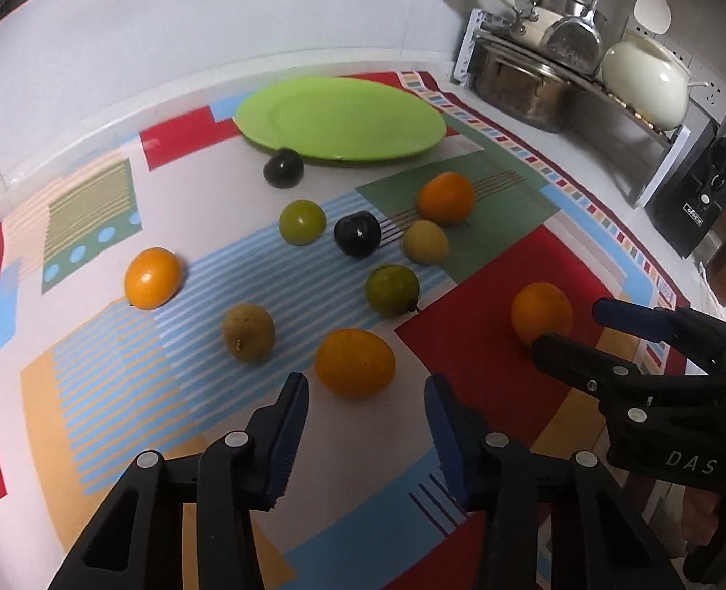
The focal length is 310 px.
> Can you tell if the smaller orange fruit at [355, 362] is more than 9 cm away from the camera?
yes
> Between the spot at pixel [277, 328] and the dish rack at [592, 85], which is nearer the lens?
the spot at pixel [277, 328]
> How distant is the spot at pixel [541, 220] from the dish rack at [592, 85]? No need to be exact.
30 cm
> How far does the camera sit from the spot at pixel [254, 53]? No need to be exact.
27 cm
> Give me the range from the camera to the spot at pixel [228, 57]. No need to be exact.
26 cm
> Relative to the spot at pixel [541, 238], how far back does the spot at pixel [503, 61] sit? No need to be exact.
12 cm
